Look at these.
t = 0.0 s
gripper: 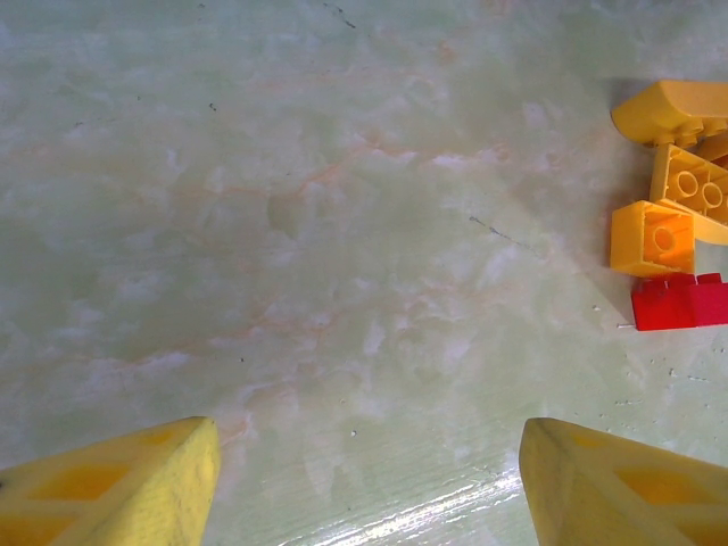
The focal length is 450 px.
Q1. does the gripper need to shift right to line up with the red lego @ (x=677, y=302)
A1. Yes.

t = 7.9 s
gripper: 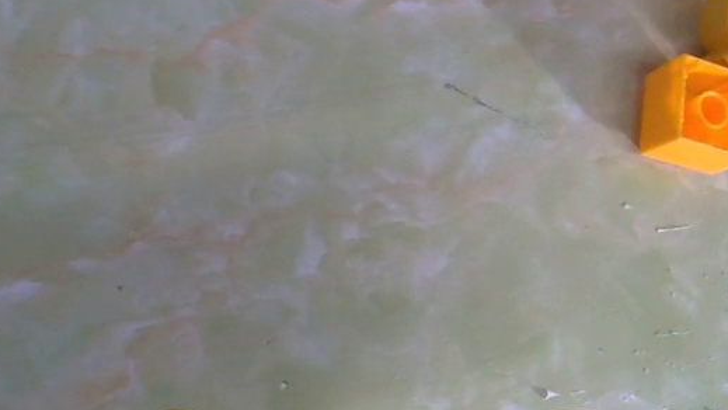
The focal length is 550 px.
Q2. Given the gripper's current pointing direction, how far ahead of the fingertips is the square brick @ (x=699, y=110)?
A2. 11.8 cm.

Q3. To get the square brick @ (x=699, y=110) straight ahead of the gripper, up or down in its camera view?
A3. Up.

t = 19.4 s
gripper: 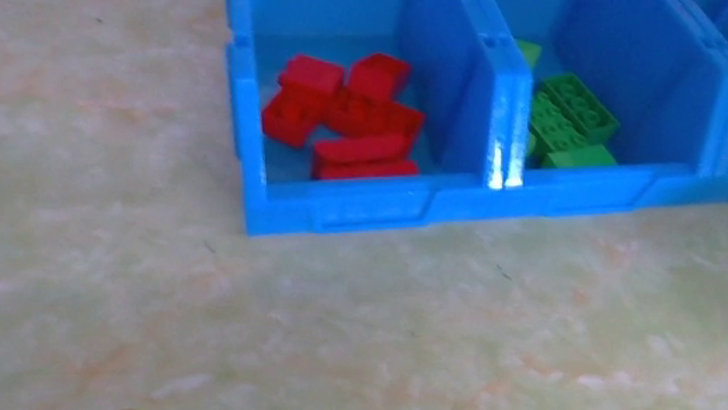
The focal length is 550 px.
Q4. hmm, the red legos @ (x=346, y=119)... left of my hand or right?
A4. Left.

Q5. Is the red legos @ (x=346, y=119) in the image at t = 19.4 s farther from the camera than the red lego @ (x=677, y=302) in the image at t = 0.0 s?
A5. Yes.

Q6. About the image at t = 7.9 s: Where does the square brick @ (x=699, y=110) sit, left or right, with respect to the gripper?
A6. Right.

